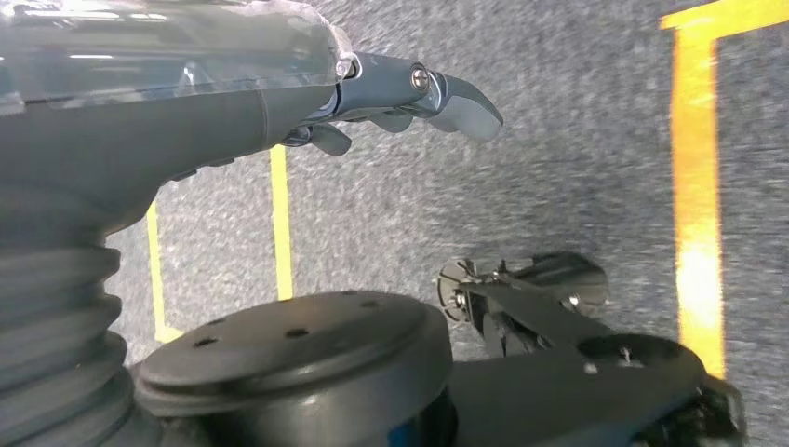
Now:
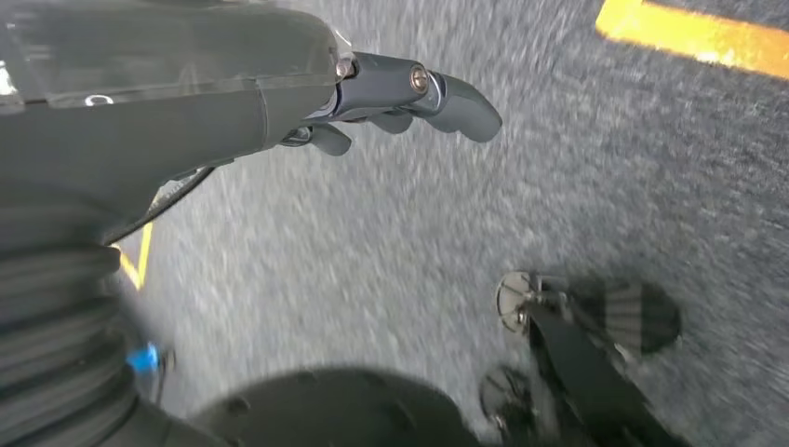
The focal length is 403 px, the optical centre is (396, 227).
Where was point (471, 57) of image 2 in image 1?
[421, 50]
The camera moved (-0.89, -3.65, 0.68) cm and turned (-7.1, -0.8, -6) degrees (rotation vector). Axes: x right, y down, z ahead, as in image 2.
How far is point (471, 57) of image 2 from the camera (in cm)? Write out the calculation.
Same point in image 1: (421, 50)
Lens distortion: small
Without the rotation = (421, 50) rotated by (7.1, 0.8, 6) degrees = (451, -9)
Shift in y = -9 − 57 = -66 px
Pixels from centre = -9 − 227 = -236 px
Depth = (focal length × move down − pixels from centre × move ahead) ÷ shift = (403 × (-3.65) − (-236) × 0.68) ÷ (-66) = (-1470.95 − (-160.48)) ÷ (-66) = -1310.47 ÷ (-66) = 19.9 cm
